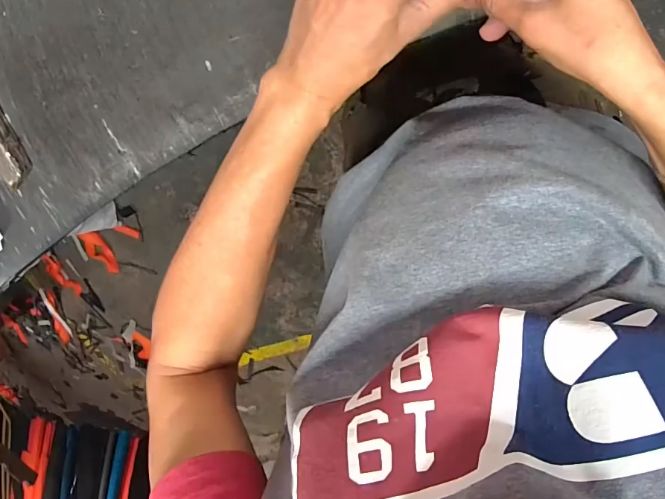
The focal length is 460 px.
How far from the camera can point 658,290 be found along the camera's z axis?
210mm

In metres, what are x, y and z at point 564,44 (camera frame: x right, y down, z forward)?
(0.122, -0.115, 0.210)

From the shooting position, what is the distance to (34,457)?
269.0cm

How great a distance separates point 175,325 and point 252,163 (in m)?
0.125

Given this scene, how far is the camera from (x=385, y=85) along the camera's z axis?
2.463 feet

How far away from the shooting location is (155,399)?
1.002ft

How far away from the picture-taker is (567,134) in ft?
0.878

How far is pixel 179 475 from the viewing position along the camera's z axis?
0.242 metres

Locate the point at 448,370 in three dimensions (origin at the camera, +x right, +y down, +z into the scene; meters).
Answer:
(0.054, 0.058, 0.208)

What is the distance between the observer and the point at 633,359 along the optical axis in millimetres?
164

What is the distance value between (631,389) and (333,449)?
137 mm

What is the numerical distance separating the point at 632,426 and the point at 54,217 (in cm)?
62.1

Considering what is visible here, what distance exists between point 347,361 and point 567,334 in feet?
0.477

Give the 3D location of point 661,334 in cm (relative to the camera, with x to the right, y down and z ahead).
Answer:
(14.7, 4.0, 16.6)

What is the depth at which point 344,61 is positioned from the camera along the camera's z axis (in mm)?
255

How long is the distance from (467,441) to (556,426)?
42mm

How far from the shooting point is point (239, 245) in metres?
0.303
